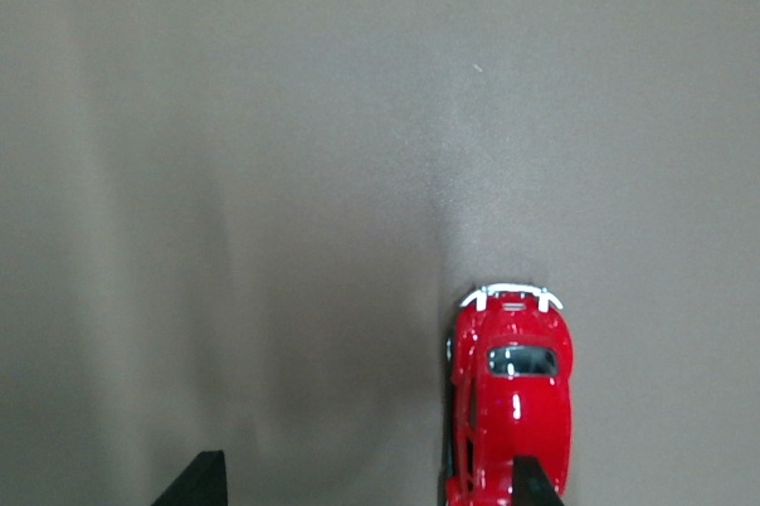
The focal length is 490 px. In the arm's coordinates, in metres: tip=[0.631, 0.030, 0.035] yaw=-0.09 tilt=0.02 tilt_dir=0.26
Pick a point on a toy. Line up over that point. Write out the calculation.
Toy: at (510, 350)
Where the gripper would land: (377, 423)
Offset right in the picture ≈ 0.049 m
Offset up in the picture ≈ 0.037 m
Picture right, in the arm's axes = (cos(yaw), sin(yaw)) = (cos(-0.09), sin(-0.09)) = (0.996, -0.090)
Picture up, in the arm's axes = (-sin(yaw), cos(yaw)) = (0.090, 0.996)
Move = offset right · picture right + offset up · picture up = 0.049 · (0.996, -0.090) + 0.037 · (0.090, 0.996) = (0.052, 0.032) m
Goal = tip + move = (0.631, 0.030) + (0.052, 0.032) = (0.683, 0.062) m
Distance to move = √(0.052² + 0.032²) = 0.061 m
Lined up to begin with (within 0.02 m)? 0.061 ≥ 0.02, so no
